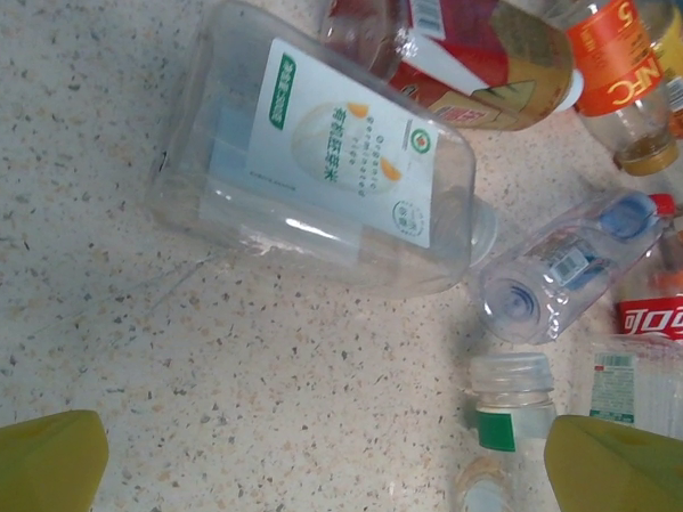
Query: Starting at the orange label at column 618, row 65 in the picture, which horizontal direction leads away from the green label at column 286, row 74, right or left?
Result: right
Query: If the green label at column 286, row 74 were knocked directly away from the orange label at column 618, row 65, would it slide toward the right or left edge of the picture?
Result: left
